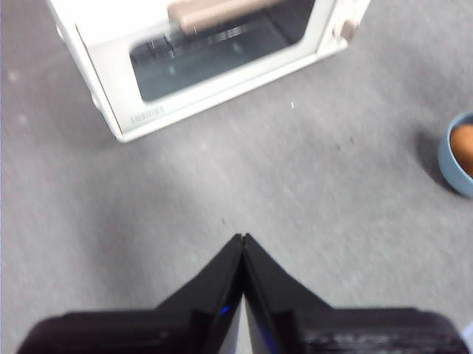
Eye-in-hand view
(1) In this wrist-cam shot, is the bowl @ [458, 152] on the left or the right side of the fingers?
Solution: right
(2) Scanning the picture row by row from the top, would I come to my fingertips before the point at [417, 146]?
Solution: no
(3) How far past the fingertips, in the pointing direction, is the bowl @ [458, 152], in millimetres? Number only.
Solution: 307
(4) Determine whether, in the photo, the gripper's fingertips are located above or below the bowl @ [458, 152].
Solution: below
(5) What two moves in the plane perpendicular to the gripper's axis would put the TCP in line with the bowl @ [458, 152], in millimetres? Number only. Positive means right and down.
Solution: (274, 49)
